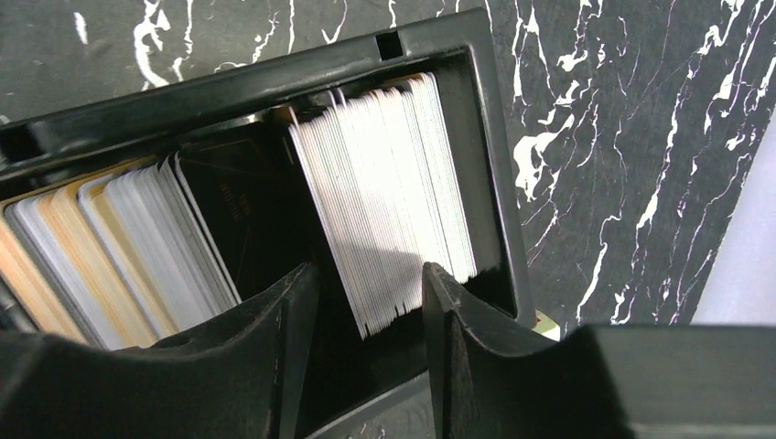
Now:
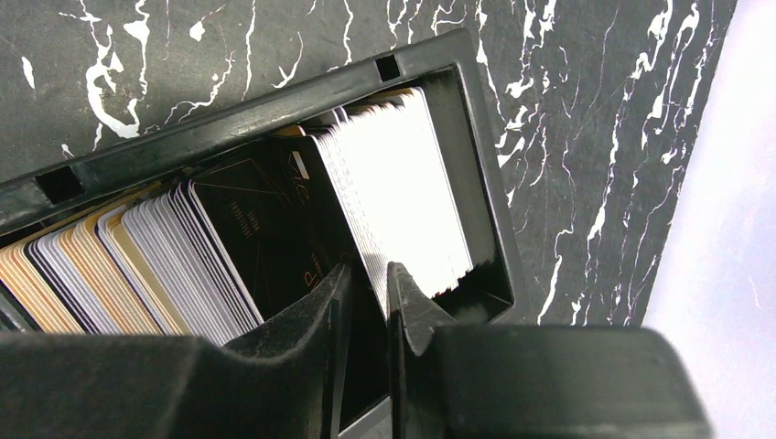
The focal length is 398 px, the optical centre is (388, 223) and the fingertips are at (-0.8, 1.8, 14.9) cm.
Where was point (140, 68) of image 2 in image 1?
[185, 26]
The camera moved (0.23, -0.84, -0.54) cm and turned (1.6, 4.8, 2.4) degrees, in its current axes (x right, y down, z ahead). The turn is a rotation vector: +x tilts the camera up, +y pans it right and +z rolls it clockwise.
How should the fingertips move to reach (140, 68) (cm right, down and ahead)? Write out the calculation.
Same point in image 1: (185, 26)
Lens distortion: small
Without the rotation = (185, 26) rotated by (-1.6, -4.8, -2.4) degrees = (136, 40)
Disparity in y = 40 - 68 = -28 px
Pixels from centre = 40 - 223 = -183 px
Depth = (focal length × move down - pixels from centre × move ahead) / disparity = (398 × (-0.84) - (-183) × (-0.54)) / (-28) = (-334.32 - 98.82) / (-28) = -433.14 / (-28) = 15.5 cm
Right of the camera ≈ -9.8 cm
Down from the camera ≈ -6.1 cm
From the fingertips = (right, down, depth) - fingertips = (-9.8, -6.1, 15.5) - (-0.8, 1.8, 14.9) = (-9.0, -7.9, 0.6) cm
Between the fingers? no
